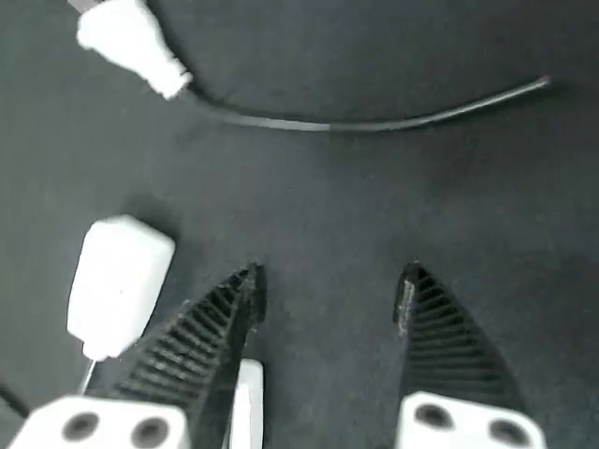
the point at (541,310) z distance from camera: 5.8 in
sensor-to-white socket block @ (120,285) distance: 6.5 in
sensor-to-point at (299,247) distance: 6.5 in
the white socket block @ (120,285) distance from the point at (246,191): 2.4 in
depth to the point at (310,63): 5.9 in
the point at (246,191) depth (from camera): 6.6 in
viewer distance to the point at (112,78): 6.8 in
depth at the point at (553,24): 5.1 in
